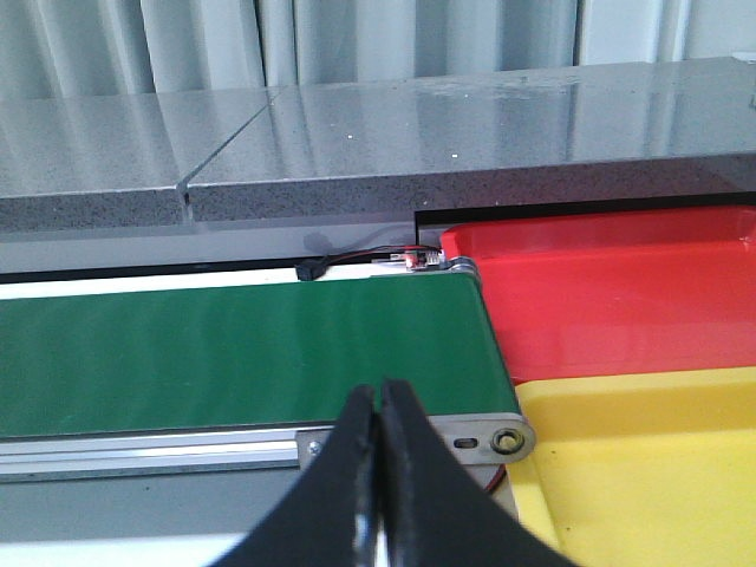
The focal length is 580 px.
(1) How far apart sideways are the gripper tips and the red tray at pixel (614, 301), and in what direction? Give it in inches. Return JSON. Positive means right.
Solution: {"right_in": 7.8}
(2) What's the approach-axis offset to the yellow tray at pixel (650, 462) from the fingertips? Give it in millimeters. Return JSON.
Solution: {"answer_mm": 166}
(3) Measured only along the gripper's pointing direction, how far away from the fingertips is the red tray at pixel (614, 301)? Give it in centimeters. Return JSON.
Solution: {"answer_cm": 34.4}
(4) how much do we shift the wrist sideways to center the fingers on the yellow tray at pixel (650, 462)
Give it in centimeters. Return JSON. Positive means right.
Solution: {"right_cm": 15.1}
